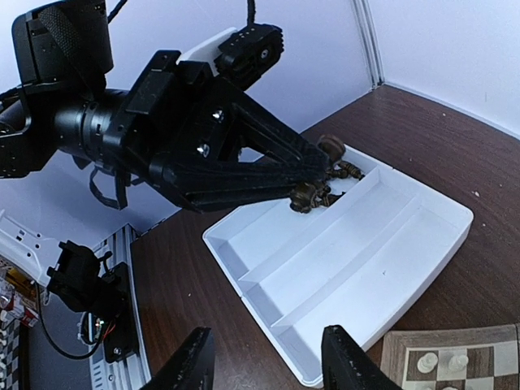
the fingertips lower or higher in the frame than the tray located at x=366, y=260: lower
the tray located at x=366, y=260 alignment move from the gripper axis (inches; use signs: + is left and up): (-5, -5)
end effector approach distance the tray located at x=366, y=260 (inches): 8
